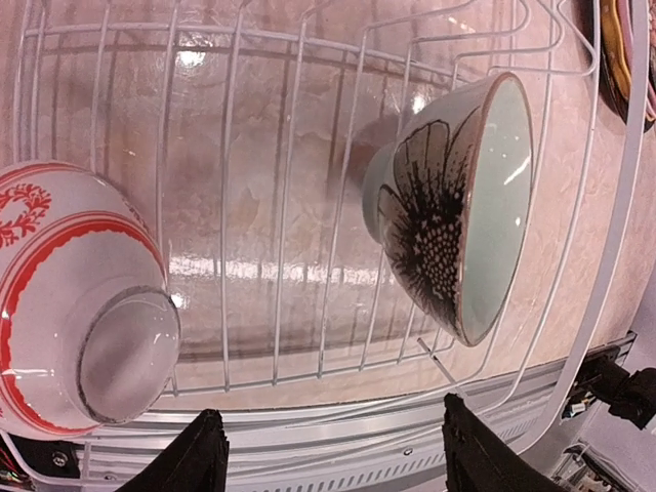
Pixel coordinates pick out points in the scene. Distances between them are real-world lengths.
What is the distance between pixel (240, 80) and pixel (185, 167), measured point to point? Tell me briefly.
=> About 5.3 centimetres.
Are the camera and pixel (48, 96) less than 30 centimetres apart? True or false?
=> True
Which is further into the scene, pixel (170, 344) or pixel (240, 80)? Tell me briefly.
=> I think pixel (240, 80).
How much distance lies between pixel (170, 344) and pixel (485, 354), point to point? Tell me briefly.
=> Around 30.0 centimetres, point to point.
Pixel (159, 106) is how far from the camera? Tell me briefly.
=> Close to 15.7 centimetres.
